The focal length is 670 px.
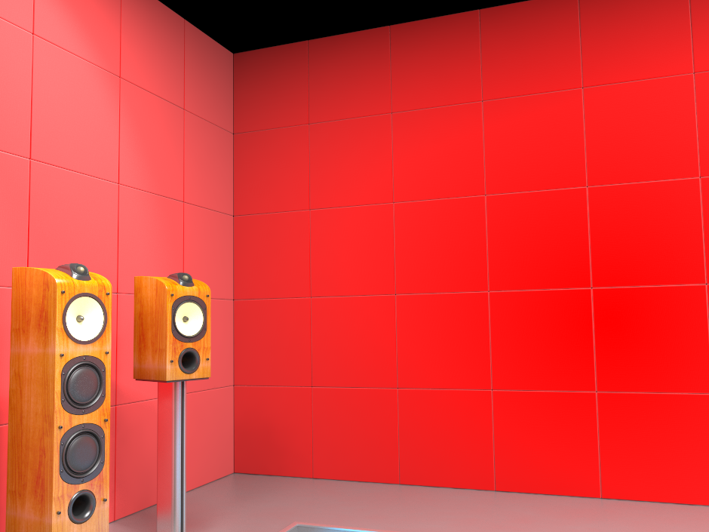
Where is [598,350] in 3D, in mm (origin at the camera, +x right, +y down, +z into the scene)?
(1176, 407, 3212)

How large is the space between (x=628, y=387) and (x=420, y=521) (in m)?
1.18

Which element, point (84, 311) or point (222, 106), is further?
point (222, 106)

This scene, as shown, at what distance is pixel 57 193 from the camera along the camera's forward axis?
8.92ft

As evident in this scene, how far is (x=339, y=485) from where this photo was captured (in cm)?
351

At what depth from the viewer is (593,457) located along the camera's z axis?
10.4 ft

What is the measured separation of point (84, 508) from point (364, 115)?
2.47m

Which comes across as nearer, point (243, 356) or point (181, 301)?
point (181, 301)

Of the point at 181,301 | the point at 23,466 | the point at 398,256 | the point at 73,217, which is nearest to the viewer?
the point at 23,466

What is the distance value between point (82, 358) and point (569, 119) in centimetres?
251

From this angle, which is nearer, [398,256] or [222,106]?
[398,256]

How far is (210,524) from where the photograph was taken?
2.87 metres

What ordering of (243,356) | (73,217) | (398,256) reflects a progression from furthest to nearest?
(243,356) > (398,256) > (73,217)

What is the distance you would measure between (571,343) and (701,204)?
0.88 meters

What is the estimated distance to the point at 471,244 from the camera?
3.47m

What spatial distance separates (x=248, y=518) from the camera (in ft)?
9.63

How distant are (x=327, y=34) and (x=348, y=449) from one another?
7.71ft

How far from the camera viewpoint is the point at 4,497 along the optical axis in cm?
242

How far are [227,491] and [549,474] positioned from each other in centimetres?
162

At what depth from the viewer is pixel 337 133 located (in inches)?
149

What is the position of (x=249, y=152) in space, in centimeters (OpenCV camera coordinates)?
(-63, -68, 399)

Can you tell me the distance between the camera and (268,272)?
388cm

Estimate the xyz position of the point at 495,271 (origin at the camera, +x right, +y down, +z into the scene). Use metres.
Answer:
(0.72, 0.03, 3.42)
